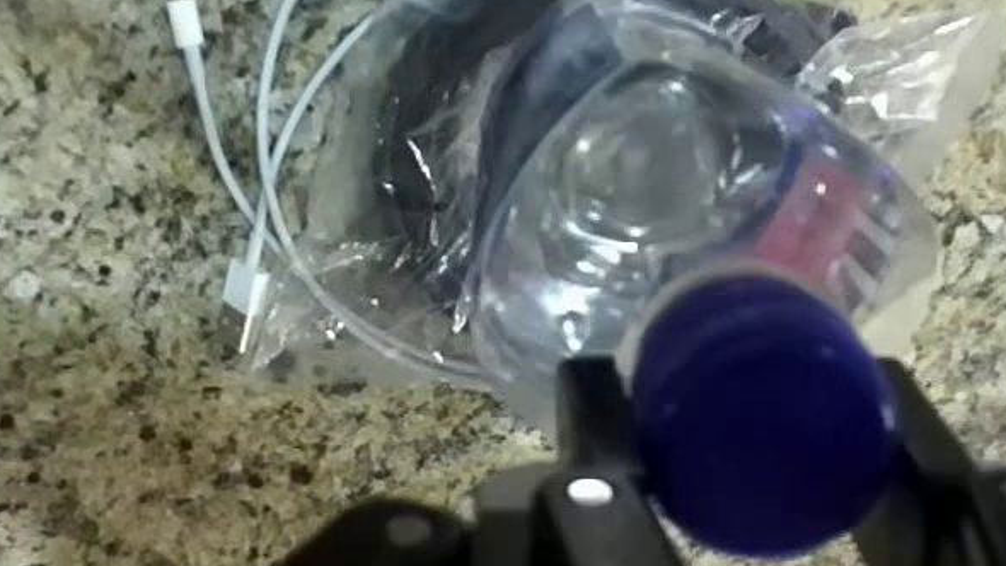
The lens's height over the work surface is 34.1 cm.
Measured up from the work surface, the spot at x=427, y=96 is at 2.7 cm.
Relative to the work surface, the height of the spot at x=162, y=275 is 0.0 cm.
